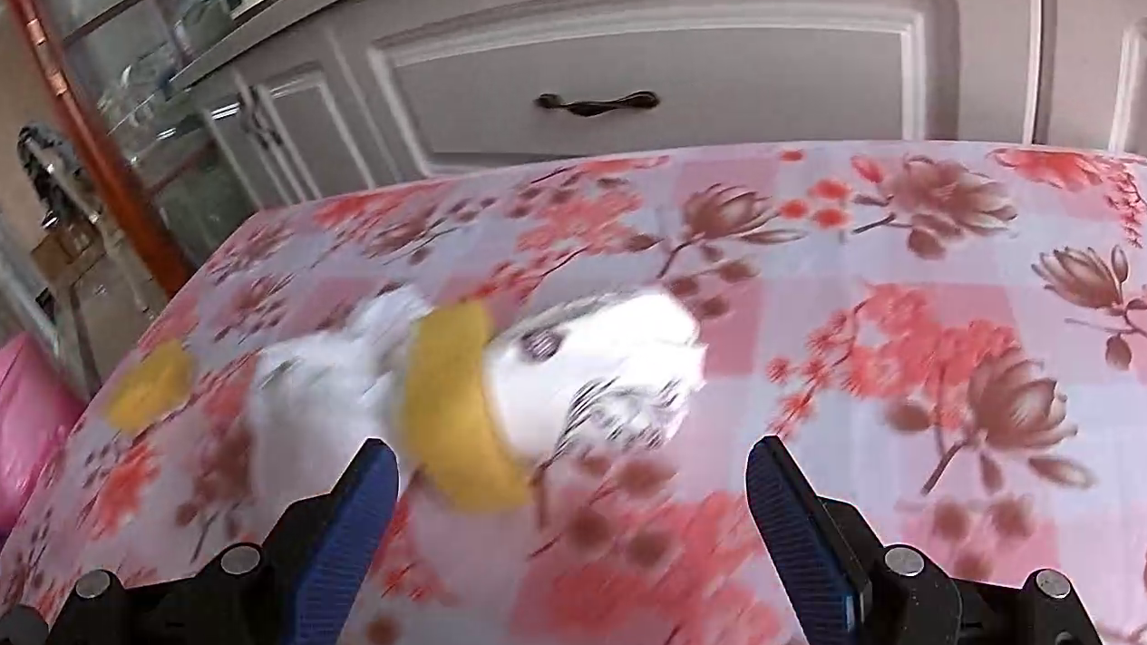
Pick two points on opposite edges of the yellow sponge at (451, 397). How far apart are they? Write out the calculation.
True size ≈ 6.9 cm
Endpoints: (431, 313), (478, 512)
Size in the image = √((478 − 431)² + (512 − 313)²) = 204 px
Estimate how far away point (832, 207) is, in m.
0.260
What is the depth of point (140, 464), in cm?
26.5
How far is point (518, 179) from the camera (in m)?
0.379
